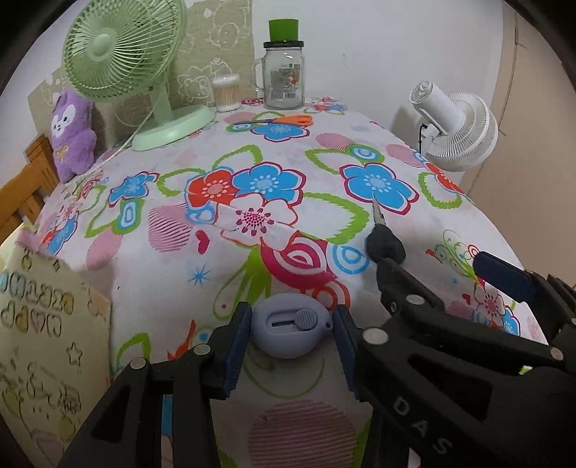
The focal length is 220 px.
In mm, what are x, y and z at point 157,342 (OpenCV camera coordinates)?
(-84, 57, 113)

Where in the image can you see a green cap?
(283, 30)

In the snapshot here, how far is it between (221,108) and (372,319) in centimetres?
45.0

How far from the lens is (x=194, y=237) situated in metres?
0.163

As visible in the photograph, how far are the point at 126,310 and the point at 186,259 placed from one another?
0.062 meters

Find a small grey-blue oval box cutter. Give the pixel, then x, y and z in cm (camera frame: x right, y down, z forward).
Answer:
[290,324], at (0.0, 3.9, 11.3)

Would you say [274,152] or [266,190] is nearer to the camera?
[266,190]

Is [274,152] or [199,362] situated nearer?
[199,362]

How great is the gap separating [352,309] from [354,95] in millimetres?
605

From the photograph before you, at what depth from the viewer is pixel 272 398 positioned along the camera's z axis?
98mm

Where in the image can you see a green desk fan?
[122,65]

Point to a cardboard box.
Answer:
(43, 342)

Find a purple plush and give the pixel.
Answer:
(72,133)

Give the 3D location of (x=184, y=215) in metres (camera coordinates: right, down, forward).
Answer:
(-0.094, -0.032, 0.178)

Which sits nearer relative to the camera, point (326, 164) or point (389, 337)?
point (389, 337)

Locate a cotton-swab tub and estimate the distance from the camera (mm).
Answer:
[226, 93], 341 mm

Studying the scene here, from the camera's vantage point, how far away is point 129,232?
0.556 feet

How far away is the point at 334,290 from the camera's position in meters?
0.133

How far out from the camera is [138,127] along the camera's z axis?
0.947ft

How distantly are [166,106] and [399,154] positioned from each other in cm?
39.2

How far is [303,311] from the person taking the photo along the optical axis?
0.114 meters

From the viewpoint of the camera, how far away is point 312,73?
41.0 centimetres

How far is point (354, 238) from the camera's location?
160 millimetres
